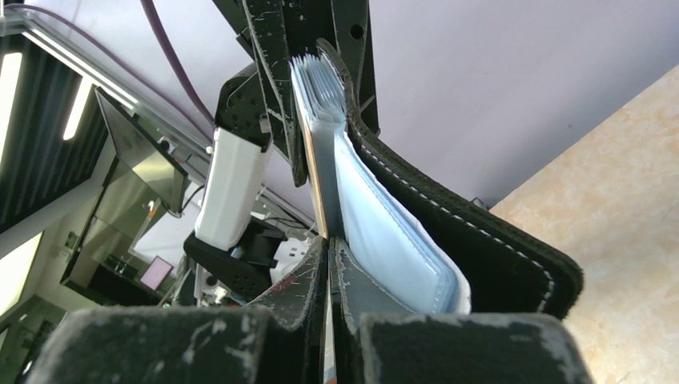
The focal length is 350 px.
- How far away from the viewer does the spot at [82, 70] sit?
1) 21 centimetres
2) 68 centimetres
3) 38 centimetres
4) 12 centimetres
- 2) 68 centimetres
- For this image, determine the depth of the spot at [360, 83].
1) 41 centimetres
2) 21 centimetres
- 2) 21 centimetres
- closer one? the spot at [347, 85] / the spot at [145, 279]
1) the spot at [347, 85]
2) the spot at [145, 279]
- 1) the spot at [347, 85]
